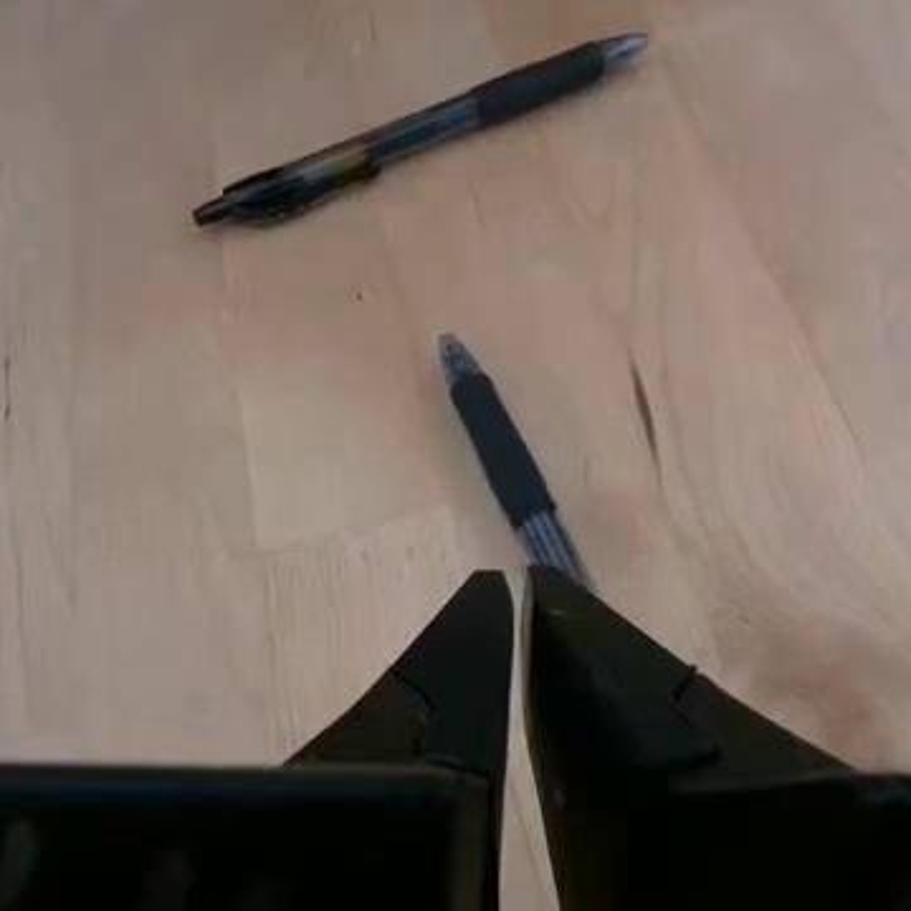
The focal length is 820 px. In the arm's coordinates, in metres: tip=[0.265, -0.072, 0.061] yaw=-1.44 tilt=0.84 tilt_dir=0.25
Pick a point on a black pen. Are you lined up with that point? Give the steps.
Black pen: at (277, 193)
Spot straight below the gripper: (527, 712)
Gap right in the image ≈ -0.064 m
Gap up in the image ≈ 0.146 m
Image right, in the arm's axes = (cos(yaw), sin(yaw)) = (cos(-1.44), sin(-1.44)) = (0.130, -0.991)
Image up, in the arm's axes = (-sin(yaw), cos(yaw)) = (0.991, 0.130)
Move = gap right × image right + gap up × image up = -0.064 × (0.130, -0.991) + 0.146 × (0.991, 0.130) = (0.136, 0.082) m
New position = tip + move = (0.265, -0.072) + (0.136, 0.082) = (0.401, 0.010) m
Length of the move = √(0.136² + 0.082²) = 0.159 m
Lined up (within 0.02 m)? 0.159 ≥ 0.02, so no
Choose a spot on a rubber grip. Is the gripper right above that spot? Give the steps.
Rubber grip: at (494, 439)
Spot straight below the gripper: (527, 712)
Gap right in the image ≈ -0.004 m
Gap up in the image ≈ 0.062 m
Image right, in the arm's axes = (cos(yaw), sin(yaw)) = (cos(-1.44), sin(-1.44)) = (0.130, -0.991)
Image up, in the arm's axes = (-sin(yaw), cos(yaw)) = (0.991, 0.130)
Move = gap right × image right + gap up × image up = -0.004 × (0.130, -0.991) + 0.062 × (0.991, 0.130) = (0.061, 0.012) m
New position = tip + move = (0.265, -0.072) + (0.061, 0.012) = (0.326, -0.060) m
Length of the move = √(0.061² + 0.012²) = 0.062 m
Lined up (within 0.02 m)? 0.062 ≥ 0.02, so no
